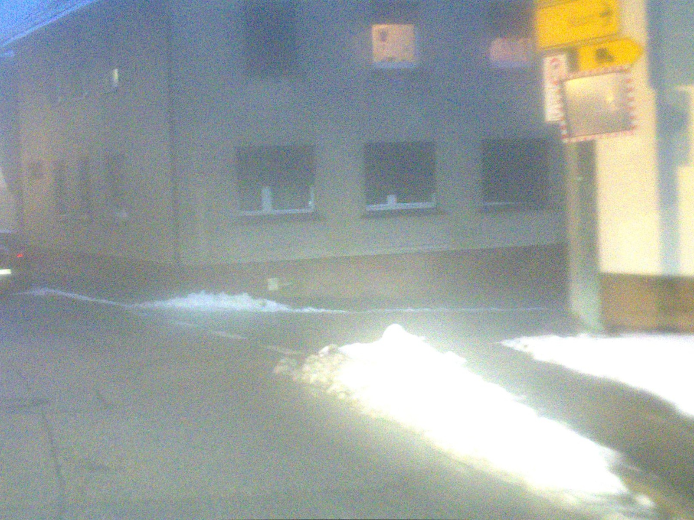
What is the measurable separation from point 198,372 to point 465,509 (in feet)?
27.8

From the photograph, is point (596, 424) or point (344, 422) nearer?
point (596, 424)

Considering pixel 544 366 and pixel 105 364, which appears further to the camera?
pixel 105 364

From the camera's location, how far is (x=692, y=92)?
1620cm

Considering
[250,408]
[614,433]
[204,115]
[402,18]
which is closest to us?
[614,433]

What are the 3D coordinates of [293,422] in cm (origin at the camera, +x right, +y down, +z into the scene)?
(-43, 129, 1189)

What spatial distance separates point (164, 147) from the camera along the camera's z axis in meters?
31.5

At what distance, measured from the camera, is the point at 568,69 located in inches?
635

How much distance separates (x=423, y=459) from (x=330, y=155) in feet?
69.4

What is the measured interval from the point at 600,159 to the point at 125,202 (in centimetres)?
2120

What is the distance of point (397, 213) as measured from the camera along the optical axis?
31.7m

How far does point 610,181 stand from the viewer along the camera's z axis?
57.3 ft

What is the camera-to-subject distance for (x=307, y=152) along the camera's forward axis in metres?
30.9

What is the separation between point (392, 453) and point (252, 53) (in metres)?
20.8

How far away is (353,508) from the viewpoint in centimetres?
813

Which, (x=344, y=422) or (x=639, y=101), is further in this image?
(x=639, y=101)

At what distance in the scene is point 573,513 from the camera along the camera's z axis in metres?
8.11

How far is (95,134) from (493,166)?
10.3 m

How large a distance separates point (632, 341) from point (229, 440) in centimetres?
573

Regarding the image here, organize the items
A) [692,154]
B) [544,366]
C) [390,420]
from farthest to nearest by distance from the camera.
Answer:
[692,154], [544,366], [390,420]

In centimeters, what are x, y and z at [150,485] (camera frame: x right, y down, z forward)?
(-120, 136, 906)

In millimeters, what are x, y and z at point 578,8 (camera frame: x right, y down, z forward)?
(2487, -2683, 15949)

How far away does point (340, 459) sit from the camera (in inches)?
397
